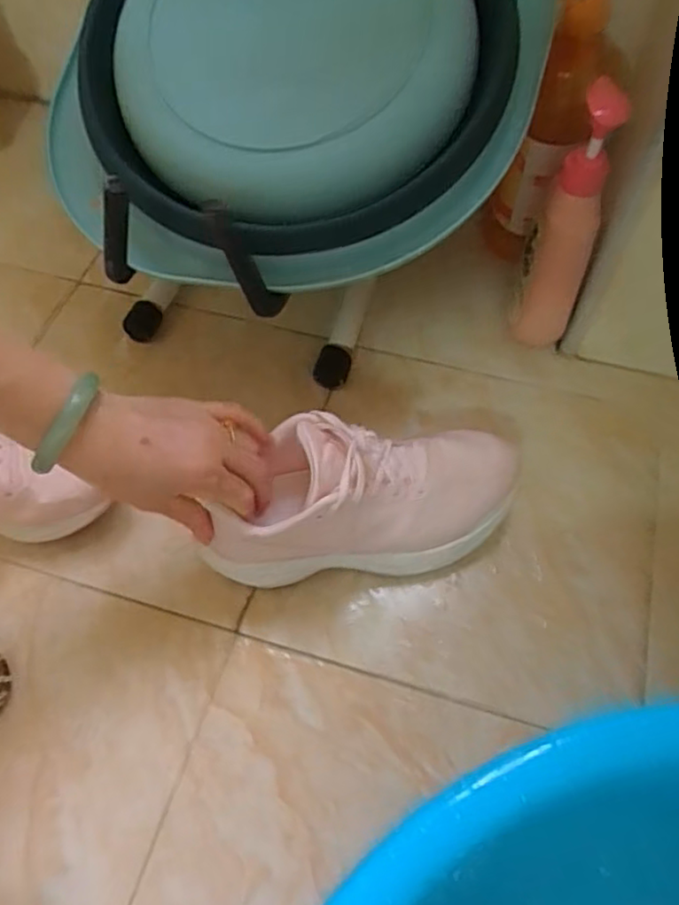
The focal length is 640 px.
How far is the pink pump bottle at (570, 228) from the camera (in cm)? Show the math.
Opposite edges: (611, 81), (534, 348)
True size across the line of sight ≈ 24.0 cm
Size in the image = sqrt((611 - 534)^2 + (348 - 81)^2) = 278 px
Distance from the camera = focal length * true size / size in the image = 640 * 24.0 / 278 = 55.3 cm
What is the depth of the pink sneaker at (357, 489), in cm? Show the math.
Opposite edges: (207, 505), (510, 503)
True size across the line of sight ≈ 22.7 cm
Size in the image = sqrt((510 - 207)^2 + (505 - 503)^2) = 303 px
Distance from the camera = focal length * true size / size in the image = 640 * 22.7 / 303 = 47.9 cm
